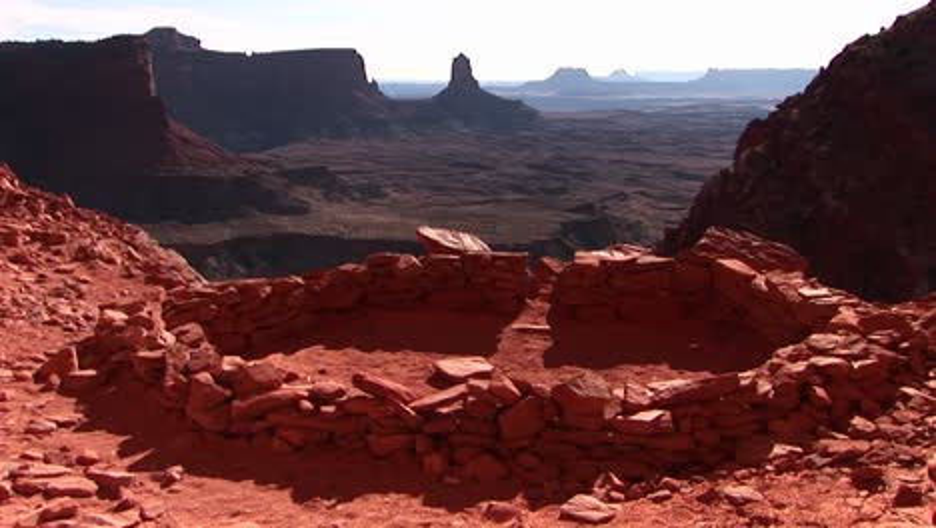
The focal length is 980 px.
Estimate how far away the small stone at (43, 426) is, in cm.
825.0
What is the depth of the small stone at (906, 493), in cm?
603.5
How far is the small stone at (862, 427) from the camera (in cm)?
746.9
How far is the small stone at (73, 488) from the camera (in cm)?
689.1
